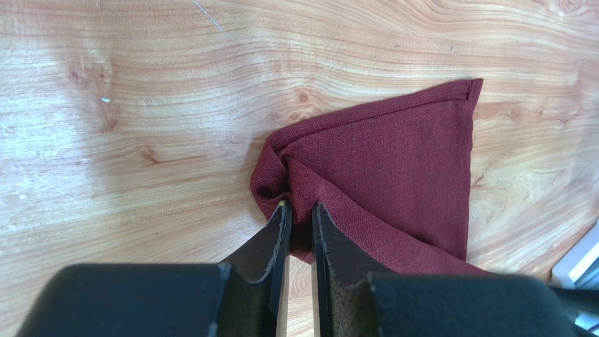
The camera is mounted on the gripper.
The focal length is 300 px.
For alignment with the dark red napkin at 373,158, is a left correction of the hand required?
no
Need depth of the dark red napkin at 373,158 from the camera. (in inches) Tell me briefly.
The camera is 8 inches from the dark red napkin at 373,158.
